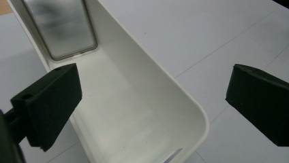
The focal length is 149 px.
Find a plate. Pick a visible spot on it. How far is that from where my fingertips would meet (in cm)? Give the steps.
Where the fingertips would meet: at (150, 75), depth ≈ 10.8 cm
Plate: at (61, 30), depth ≈ 23.2 cm
Ahead = object depth - fingertip depth = 23.2 - 10.8 = 12.4 cm
Right of the fingertips ≈ -13.6 cm
Down from the fingertips ≈ -7.6 cm
Total distance = √(ahead² + right² + down²) = √(12.4² + (-13.6)² + (-7.6)²) = 19.9 cm
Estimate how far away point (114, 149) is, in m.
0.188
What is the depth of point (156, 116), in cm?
21.3
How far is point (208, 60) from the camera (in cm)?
29.7
